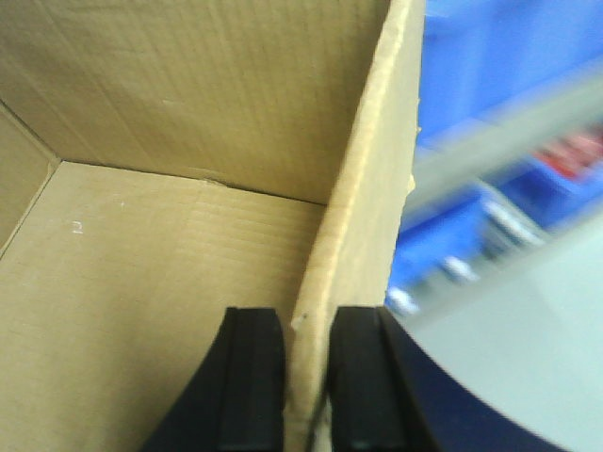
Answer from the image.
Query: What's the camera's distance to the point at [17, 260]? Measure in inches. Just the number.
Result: 13.9
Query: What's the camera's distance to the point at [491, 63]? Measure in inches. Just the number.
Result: 17.6
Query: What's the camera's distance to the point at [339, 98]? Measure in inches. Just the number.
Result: 9.4
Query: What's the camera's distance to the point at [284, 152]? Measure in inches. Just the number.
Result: 11.4
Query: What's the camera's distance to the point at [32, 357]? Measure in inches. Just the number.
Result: 12.0
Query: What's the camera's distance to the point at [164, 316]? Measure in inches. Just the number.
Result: 11.9
